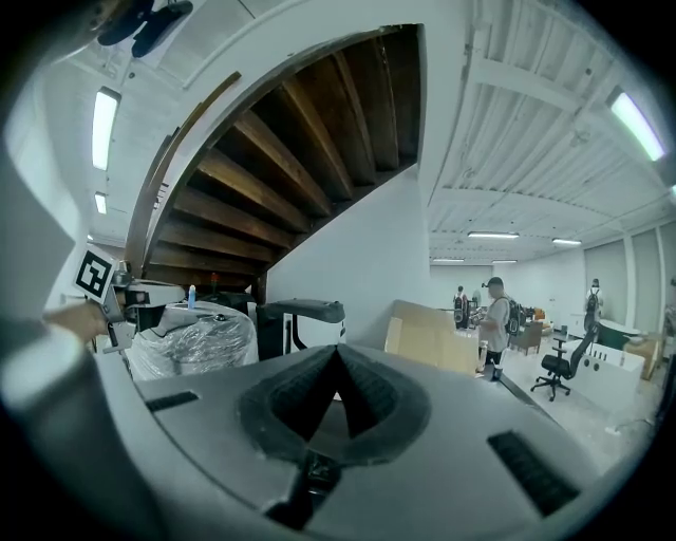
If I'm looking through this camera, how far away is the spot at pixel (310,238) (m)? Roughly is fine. 1.6 meters
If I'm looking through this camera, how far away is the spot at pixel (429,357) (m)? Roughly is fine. 0.7 meters
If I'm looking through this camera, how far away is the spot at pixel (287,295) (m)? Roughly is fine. 1.7 meters
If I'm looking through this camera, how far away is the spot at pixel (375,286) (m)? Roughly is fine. 1.4 meters
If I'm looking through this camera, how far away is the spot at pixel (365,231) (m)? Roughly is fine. 1.5 meters
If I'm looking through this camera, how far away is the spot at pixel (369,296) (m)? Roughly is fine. 1.5 meters
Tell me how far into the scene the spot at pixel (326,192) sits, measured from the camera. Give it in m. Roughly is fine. 1.4 meters
